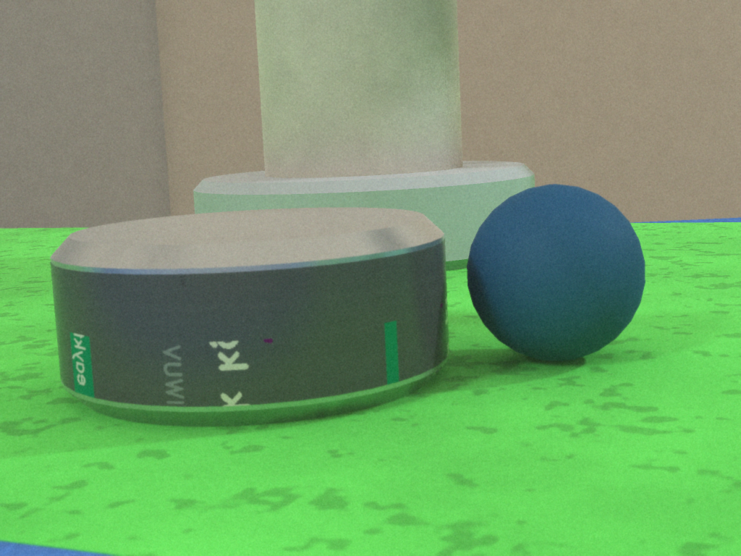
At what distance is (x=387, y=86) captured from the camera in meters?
0.423

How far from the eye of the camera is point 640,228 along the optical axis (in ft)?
1.710

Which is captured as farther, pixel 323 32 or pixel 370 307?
pixel 323 32

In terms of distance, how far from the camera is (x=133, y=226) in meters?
0.253

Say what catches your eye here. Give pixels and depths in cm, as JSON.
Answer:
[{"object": "ball", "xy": [556, 272], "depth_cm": 23.6}]

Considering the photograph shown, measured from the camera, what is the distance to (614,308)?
0.240 m

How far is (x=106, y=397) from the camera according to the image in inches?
8.60

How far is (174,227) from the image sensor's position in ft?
0.807

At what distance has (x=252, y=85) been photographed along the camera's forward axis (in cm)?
433.7

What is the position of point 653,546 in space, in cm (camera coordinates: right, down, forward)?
(3.7, 3.5, 14.6)

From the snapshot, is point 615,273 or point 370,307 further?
point 615,273

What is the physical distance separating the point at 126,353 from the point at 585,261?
3.76 inches

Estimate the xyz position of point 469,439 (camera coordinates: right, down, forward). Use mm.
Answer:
(18, 28, 198)

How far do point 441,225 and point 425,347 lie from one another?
17.9 cm

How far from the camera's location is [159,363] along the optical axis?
0.691 ft

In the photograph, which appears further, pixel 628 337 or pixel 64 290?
pixel 628 337

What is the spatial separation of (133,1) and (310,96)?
427.6 centimetres

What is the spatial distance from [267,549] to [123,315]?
75 millimetres
